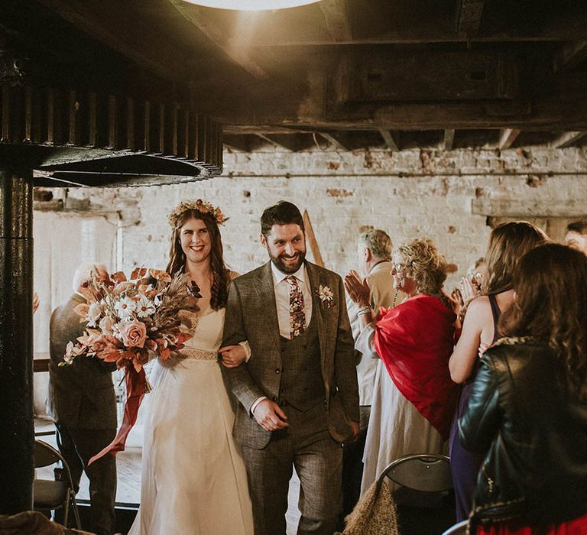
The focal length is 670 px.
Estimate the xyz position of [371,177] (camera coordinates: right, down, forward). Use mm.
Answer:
(873, -1001, 7430)

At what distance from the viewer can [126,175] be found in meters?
3.06

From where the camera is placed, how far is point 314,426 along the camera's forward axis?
3039mm

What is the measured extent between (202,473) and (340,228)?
15.3 feet

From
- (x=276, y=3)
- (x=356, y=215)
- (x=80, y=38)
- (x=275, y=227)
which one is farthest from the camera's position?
(x=356, y=215)

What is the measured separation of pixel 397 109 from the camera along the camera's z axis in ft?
11.9

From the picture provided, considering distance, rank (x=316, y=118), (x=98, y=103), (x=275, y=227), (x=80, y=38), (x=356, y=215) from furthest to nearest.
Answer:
(x=356, y=215) > (x=316, y=118) > (x=275, y=227) > (x=80, y=38) > (x=98, y=103)

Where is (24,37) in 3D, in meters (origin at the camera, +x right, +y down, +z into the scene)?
(-0.92, -0.79, 2.29)

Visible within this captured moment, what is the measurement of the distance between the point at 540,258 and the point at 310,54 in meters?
2.06

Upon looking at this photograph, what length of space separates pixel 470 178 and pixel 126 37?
17.3 ft

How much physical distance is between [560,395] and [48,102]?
1.78 metres

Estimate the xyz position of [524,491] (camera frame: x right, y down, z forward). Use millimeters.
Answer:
(685, 662, 1974)

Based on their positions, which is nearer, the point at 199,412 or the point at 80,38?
the point at 80,38

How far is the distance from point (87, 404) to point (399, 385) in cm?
183

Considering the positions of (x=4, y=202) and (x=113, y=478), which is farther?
(x=113, y=478)

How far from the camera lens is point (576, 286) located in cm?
199

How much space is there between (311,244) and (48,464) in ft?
14.8

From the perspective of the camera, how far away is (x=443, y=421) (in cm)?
323

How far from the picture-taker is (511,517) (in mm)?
1993

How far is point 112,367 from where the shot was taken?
382 cm

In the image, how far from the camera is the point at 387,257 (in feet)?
15.5

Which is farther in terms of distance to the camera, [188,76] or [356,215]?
[356,215]

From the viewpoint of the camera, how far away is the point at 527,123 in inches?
144
